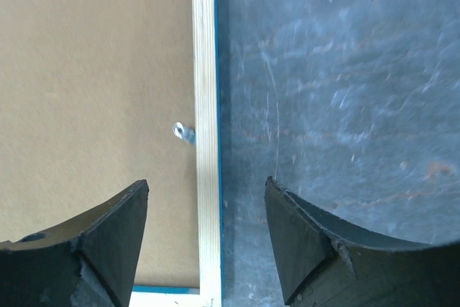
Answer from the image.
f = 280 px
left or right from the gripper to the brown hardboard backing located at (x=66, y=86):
left
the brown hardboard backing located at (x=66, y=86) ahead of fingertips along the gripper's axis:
8 cm
